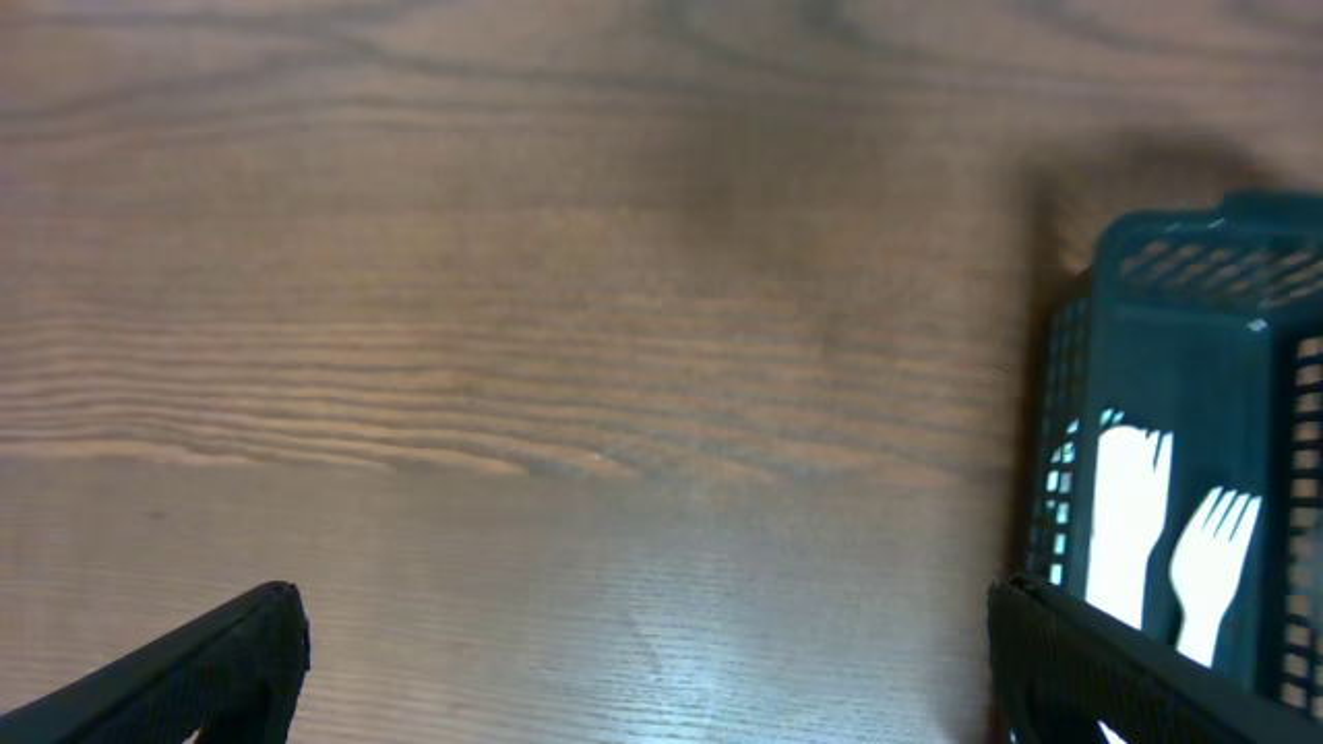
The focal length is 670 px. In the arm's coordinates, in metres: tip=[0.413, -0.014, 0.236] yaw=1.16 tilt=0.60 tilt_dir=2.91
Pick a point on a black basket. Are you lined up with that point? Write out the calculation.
Black basket: at (1183, 350)
Spot straight below the gripper: (722, 504)
Offset right in the picture: about 0.217 m
Offset up in the picture: about 0.075 m
Picture right, in the arm's axes = (cos(yaw), sin(yaw)) = (cos(1.16), sin(1.16)) = (0.399, 0.917)
Picture up, in the arm's axes = (-sin(yaw), cos(yaw)) = (-0.917, 0.399)
Move = offset right * picture right + offset up * picture up = 0.217 * (0.399, 0.917) + 0.075 * (-0.917, 0.399) = (0.018, 0.229) m
Target = tip + move = (0.413, -0.014) + (0.018, 0.229) = (0.431, 0.215) m
Length of the move = sqrt(0.018^2 + 0.229^2) = 0.230 m
Lined up (within 0.02 m)? 0.230 >= 0.02, so no
